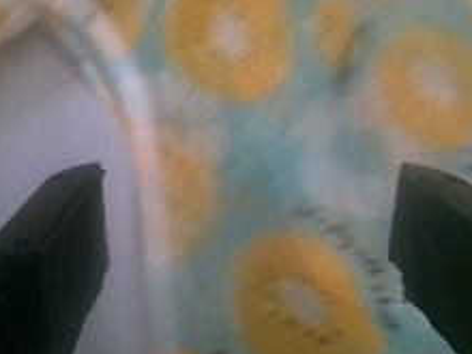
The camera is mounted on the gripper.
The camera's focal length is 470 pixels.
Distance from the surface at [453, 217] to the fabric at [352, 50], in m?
0.096 meters

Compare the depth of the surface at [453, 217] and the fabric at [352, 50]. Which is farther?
the fabric at [352, 50]

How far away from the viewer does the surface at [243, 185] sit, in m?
0.153 meters

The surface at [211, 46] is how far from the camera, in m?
0.157 meters

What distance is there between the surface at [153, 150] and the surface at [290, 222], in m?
0.050 meters

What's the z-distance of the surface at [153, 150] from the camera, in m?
0.150 meters

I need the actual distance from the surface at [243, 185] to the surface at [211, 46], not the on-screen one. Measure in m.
0.049 meters

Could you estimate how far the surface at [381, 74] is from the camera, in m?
0.165 meters

